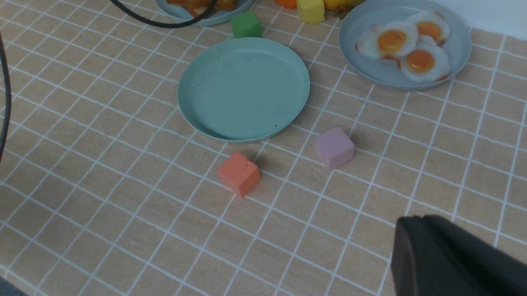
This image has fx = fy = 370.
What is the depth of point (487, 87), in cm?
51.5
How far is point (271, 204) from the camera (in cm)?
45.1
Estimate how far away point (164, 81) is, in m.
0.568
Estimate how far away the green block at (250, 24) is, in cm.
58.1
